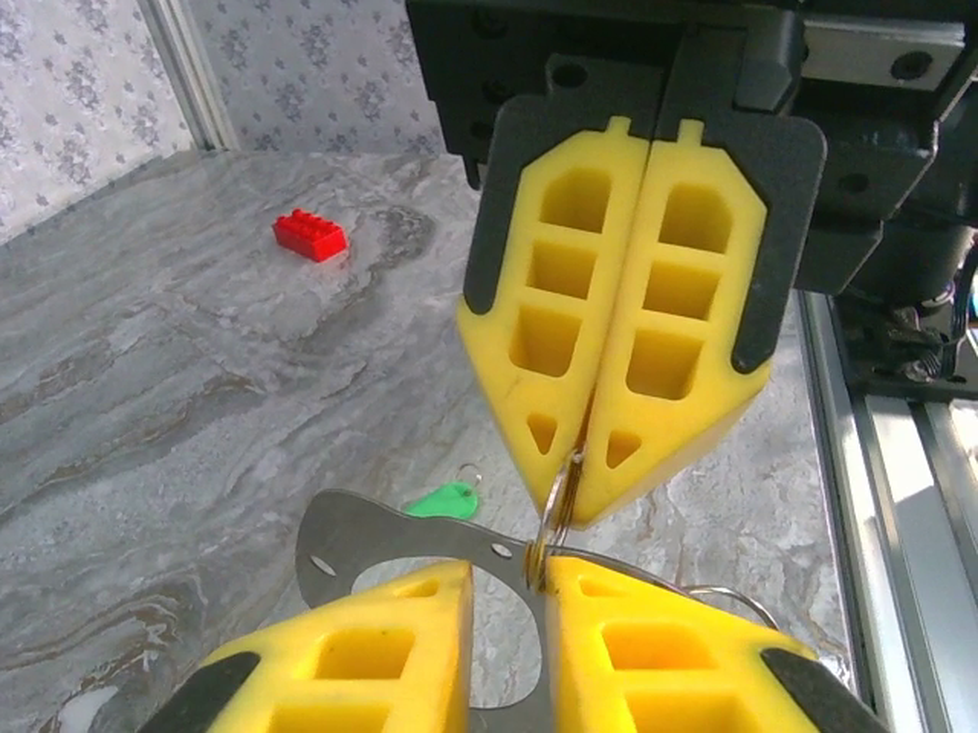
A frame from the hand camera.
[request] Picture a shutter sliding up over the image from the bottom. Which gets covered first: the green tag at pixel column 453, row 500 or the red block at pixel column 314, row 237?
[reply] the green tag
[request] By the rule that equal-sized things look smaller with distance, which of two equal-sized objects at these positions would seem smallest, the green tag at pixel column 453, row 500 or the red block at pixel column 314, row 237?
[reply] the red block
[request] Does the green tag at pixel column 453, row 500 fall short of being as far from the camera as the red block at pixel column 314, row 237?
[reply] yes
